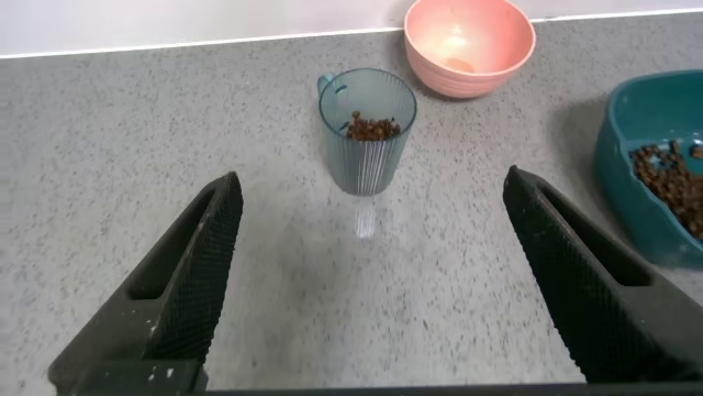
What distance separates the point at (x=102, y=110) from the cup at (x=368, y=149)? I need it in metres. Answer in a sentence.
Measured in 3D, the distance from the point at (x=102, y=110) to the cup at (x=368, y=149) is 0.367m.

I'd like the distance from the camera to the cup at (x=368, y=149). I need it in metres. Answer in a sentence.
In camera coordinates, the cup at (x=368, y=149) has a depth of 0.295m.

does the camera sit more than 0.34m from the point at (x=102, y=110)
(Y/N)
Y

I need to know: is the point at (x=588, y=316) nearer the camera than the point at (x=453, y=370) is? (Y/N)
Y

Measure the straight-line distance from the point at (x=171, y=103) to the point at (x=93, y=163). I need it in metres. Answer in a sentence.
The direct distance between the point at (x=171, y=103) and the point at (x=93, y=163) works out to 0.115m.

